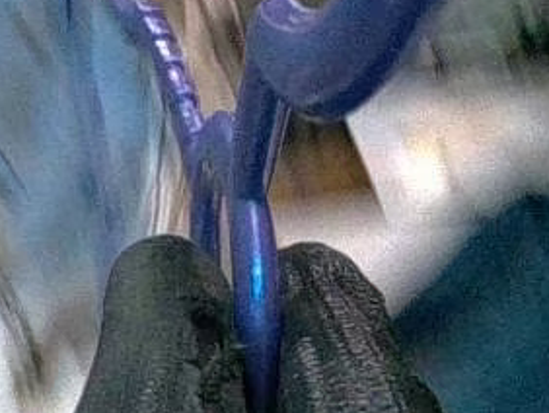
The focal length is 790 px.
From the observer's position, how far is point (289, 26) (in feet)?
0.23

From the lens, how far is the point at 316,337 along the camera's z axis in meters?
0.07

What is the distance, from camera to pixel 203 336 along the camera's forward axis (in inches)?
2.82

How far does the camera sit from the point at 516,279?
0.38 meters

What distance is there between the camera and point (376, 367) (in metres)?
0.07

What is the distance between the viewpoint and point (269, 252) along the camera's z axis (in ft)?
0.28

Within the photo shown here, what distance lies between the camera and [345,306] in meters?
0.08

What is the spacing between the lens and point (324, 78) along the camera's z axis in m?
0.07

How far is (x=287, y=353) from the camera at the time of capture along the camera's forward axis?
0.243ft
